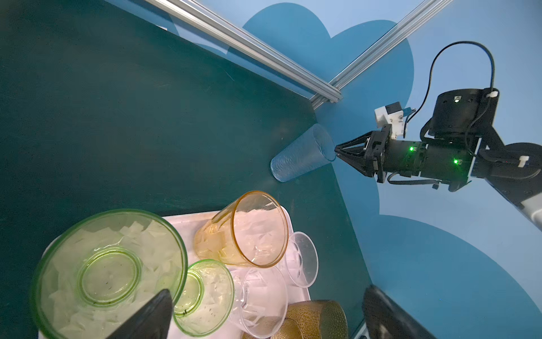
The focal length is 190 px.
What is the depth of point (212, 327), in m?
0.213
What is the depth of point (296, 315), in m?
0.317
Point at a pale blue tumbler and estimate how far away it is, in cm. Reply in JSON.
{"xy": [309, 153], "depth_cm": 38.0}
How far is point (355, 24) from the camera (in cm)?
48.9
